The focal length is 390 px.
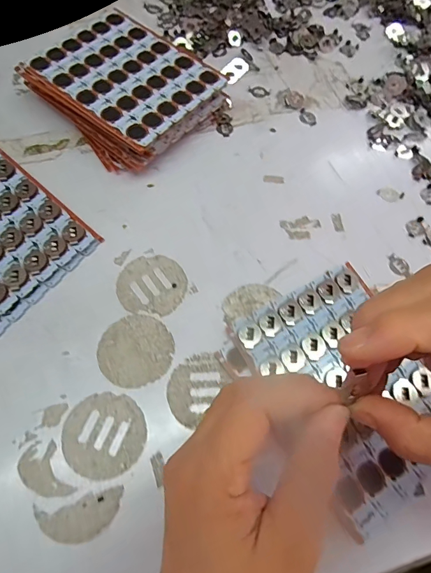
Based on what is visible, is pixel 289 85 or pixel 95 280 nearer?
pixel 95 280

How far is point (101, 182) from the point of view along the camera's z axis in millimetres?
349

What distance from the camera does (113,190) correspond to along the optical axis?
1.133 feet

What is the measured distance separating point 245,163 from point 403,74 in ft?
0.69

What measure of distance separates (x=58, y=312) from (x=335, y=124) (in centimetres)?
31.6

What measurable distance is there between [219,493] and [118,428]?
0.13 metres

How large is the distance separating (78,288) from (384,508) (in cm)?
26.3

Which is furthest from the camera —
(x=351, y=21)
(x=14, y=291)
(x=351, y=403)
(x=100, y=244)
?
(x=351, y=21)

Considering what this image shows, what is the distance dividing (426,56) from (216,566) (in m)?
0.51

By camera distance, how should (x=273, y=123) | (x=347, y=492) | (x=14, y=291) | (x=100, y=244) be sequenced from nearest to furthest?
(x=347, y=492) < (x=14, y=291) < (x=100, y=244) < (x=273, y=123)

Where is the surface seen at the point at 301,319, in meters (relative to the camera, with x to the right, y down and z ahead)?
(0.065, 0.025, 0.291)

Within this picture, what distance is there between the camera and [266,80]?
41.5cm

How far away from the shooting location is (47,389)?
0.27 m

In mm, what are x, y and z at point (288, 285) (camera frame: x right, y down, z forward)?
(59, -1, 311)

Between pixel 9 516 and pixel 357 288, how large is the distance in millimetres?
285

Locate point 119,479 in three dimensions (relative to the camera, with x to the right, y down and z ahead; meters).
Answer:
(-0.062, 0.124, 0.248)

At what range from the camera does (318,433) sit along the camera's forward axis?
0.17m

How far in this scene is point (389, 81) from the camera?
1.348 feet

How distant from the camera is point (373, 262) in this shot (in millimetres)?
323

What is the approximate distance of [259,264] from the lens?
31.9 cm

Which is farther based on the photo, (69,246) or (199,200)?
(199,200)

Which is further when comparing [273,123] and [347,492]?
[273,123]

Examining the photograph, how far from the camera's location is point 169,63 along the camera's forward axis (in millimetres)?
358
